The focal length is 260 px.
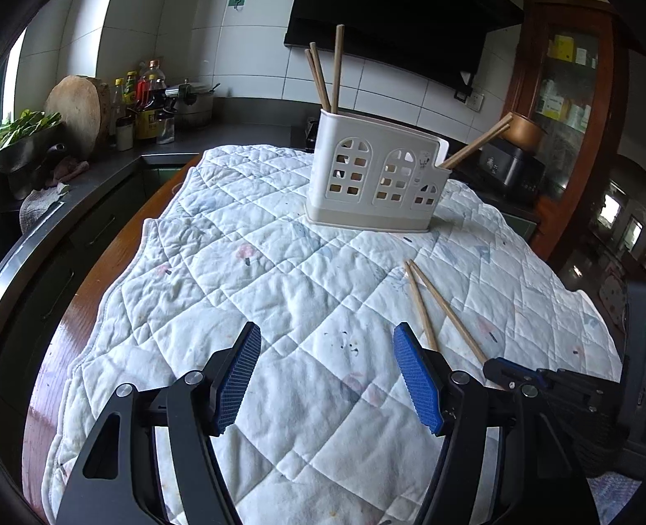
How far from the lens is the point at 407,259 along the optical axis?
1.005 ft

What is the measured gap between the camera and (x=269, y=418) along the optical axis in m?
0.139

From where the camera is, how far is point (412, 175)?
0.303m

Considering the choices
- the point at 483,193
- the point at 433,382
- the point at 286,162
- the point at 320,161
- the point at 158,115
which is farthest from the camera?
the point at 483,193

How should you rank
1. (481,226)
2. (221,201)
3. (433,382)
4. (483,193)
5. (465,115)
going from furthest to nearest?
1. (465,115)
2. (483,193)
3. (481,226)
4. (221,201)
5. (433,382)

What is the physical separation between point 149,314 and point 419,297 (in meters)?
0.258

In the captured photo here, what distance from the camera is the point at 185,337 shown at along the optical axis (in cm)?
17.3

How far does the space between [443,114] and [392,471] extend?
1386mm

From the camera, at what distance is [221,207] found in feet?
1.085

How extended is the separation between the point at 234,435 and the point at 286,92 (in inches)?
46.24

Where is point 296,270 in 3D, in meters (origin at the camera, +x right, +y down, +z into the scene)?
(-0.027, 0.008, 0.255)

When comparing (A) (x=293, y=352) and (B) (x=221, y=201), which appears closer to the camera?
(A) (x=293, y=352)

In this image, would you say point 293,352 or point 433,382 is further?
point 293,352

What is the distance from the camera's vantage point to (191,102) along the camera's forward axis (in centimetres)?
69.3

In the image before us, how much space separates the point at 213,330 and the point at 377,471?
158mm

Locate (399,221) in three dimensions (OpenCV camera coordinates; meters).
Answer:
(0.109, -0.058, 0.349)

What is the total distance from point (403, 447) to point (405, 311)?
131 mm

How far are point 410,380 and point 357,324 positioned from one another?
4.87 inches

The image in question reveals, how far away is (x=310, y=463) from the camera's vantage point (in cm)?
12.0

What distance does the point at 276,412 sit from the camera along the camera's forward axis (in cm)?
14.3

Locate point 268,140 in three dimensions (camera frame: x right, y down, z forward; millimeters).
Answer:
(-179, -396, 750)

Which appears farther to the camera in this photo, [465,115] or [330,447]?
[465,115]

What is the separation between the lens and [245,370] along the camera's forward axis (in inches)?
3.57
